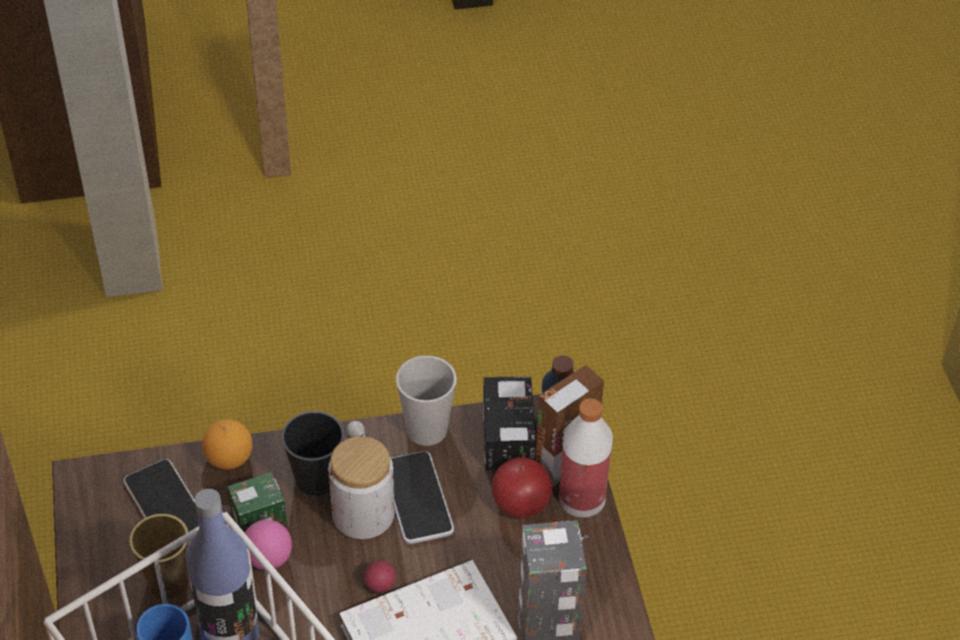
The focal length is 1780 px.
the box at (551,581) → the phone at (162,493) length:
0.6 m.
d_depth(pixel (65,270), the box at (551,581)):
1.8 m.
the phone at (162,493)/pixel (673,305) farther from lens:
Pixel (673,305).
camera depth of pixel (273,86):
4.0 m.
